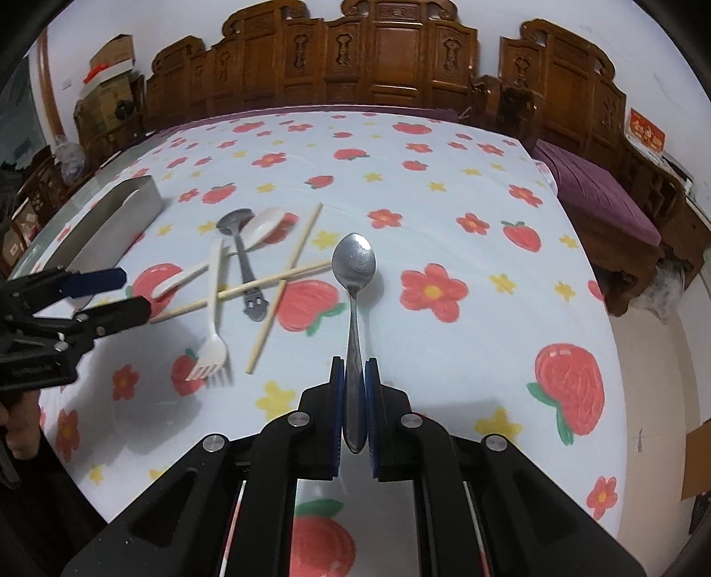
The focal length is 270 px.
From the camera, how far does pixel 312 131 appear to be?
1.496 feet

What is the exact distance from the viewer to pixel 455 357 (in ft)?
0.573

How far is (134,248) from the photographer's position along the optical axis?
26.5cm

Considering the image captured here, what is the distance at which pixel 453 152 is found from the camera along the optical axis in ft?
1.256

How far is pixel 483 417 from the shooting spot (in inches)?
5.79

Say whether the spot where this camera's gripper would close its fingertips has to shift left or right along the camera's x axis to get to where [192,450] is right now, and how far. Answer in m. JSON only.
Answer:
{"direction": "left", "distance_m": 0.047}

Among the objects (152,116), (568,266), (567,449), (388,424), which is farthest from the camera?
(152,116)

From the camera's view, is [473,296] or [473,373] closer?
[473,373]

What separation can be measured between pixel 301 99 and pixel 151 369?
1358 mm

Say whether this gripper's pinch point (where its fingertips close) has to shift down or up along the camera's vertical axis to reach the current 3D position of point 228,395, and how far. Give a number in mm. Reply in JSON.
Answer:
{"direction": "down", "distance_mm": 28}

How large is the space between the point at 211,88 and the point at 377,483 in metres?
1.838

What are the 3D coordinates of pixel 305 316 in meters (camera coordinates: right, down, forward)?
(-0.035, 0.013, 0.198)

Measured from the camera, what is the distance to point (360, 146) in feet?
1.287

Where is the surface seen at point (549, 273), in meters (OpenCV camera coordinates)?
(0.193, -0.026, 0.219)

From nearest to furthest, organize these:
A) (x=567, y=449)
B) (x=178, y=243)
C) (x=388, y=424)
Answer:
(x=388, y=424), (x=567, y=449), (x=178, y=243)

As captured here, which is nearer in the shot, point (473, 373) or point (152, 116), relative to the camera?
point (473, 373)

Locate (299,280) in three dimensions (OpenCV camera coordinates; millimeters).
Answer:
(-45, -15, 220)

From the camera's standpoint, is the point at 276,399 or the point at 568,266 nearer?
the point at 276,399

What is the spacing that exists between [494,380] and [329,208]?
228mm

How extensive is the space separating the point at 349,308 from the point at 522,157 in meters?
0.476

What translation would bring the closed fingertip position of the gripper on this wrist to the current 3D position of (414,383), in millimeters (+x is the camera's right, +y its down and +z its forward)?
(37, 17, 36)

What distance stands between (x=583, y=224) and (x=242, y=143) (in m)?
0.902

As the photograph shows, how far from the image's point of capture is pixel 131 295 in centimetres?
21.7

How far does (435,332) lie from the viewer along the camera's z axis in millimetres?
187

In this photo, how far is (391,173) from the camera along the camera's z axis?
32.9 centimetres

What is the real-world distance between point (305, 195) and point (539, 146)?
0.915 meters

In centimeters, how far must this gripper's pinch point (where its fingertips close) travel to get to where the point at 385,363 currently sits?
4.9
